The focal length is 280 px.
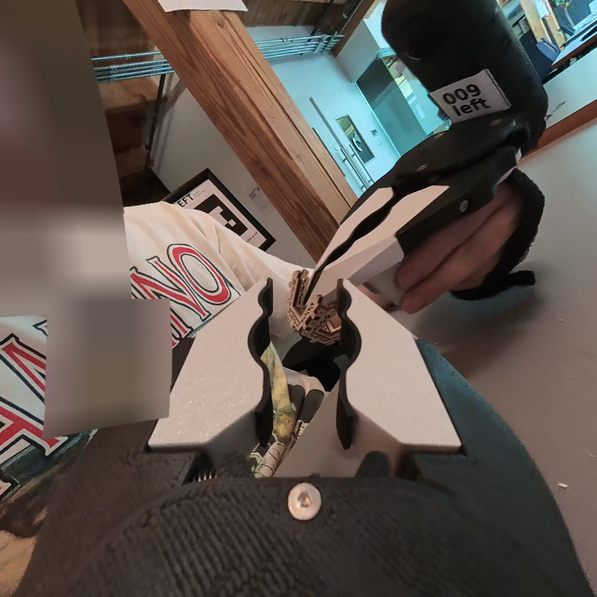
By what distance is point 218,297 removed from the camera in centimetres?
36.0

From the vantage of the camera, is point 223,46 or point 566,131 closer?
point 566,131

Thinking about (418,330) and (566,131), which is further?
(566,131)

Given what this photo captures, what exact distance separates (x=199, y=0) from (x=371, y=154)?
4493mm

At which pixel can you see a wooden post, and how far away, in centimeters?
(241,97), 76.8 centimeters

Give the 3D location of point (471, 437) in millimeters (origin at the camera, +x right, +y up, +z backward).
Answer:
(40, -32, -62)

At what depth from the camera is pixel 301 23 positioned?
4.276 m

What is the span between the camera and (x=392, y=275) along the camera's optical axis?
17.3 cm

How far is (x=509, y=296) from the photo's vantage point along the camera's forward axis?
0.706ft

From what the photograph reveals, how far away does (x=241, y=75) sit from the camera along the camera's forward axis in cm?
76.8

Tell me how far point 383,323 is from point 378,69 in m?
6.150

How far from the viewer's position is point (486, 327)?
202 mm

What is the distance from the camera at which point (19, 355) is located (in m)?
0.232

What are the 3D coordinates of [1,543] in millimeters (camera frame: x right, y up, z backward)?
(-197, -164, -188)

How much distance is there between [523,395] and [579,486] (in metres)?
0.048

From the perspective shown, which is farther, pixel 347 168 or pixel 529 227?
pixel 347 168

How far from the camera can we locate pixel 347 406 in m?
0.070

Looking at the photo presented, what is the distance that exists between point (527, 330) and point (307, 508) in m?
0.192
